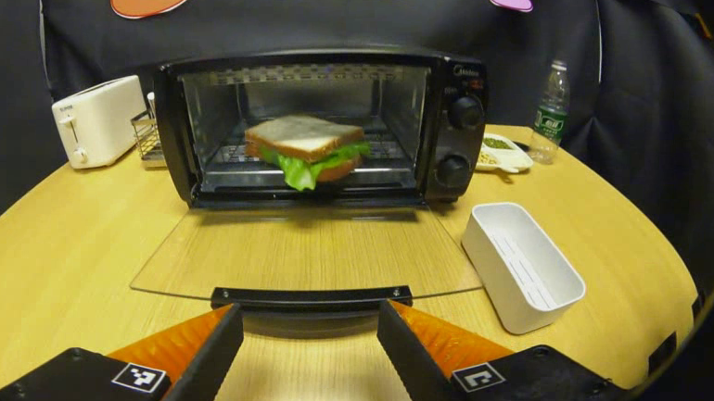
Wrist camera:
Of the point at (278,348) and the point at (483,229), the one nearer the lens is the point at (278,348).
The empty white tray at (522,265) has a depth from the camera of 277 mm.
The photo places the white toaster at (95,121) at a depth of 359 mm.
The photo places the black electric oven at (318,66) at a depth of 251 mm.
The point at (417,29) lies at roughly 615 mm from the camera.
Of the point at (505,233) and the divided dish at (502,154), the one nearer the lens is the point at (505,233).
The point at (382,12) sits 583 mm from the camera.
